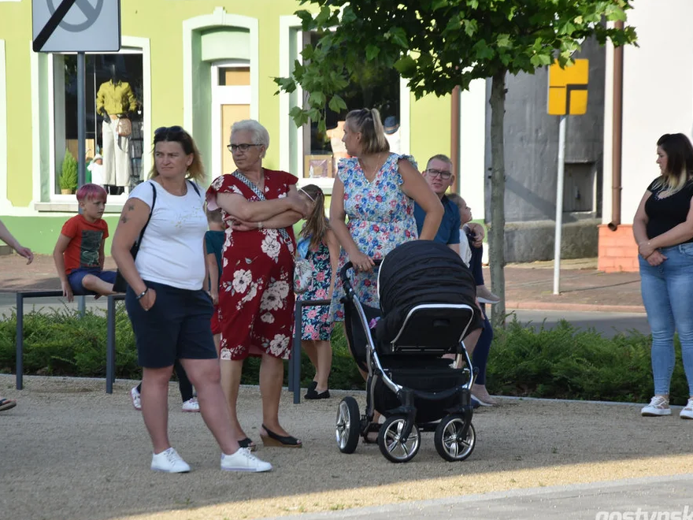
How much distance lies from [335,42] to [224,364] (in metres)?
7.38

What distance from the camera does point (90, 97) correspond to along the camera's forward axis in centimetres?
5026

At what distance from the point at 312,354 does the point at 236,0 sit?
28.1m

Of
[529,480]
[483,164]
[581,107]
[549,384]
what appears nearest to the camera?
[529,480]

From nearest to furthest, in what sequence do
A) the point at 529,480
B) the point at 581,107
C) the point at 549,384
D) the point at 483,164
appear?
the point at 529,480 < the point at 549,384 < the point at 581,107 < the point at 483,164

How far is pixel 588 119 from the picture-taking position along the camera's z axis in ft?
160

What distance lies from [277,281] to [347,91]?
105 feet

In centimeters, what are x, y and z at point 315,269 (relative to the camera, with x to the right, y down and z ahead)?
(-23, 7, 1962)

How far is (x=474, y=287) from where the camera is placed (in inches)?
571

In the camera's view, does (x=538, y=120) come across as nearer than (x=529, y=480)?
No

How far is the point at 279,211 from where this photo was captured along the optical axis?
1407cm

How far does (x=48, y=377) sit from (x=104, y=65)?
95.5 feet

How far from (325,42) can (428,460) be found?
7858 millimetres

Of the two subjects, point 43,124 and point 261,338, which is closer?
point 261,338

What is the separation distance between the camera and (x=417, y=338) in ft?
46.5

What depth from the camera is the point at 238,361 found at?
14.4m

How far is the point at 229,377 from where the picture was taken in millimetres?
14425

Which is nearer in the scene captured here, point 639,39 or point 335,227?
point 335,227

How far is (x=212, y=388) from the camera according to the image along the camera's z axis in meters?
13.4

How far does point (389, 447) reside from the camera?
550 inches

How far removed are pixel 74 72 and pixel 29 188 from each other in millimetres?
2408

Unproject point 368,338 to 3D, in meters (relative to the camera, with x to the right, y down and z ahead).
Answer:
(0.12, 0.43, 14.50)

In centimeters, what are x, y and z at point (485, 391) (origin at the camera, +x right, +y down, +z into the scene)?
(98, 93, 1852)
